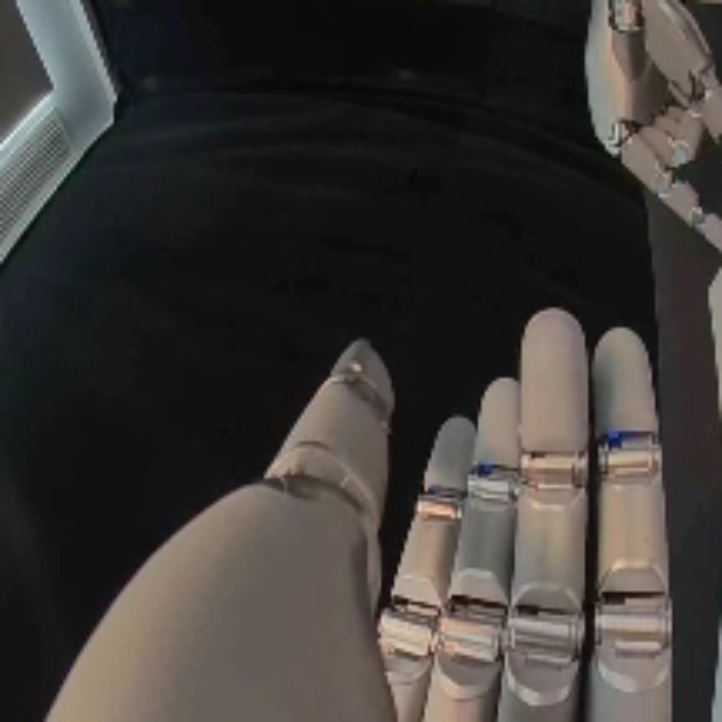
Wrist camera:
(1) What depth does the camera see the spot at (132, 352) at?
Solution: 0.884 meters.
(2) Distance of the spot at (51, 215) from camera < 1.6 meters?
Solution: Yes.
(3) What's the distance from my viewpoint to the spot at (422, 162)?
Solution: 1.106 meters.
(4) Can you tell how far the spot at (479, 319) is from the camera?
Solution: 0.857 meters.
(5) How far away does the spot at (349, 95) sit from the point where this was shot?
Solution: 1.283 meters.
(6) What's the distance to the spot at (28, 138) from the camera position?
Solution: 1.165 meters.
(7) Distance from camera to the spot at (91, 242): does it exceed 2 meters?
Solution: No.
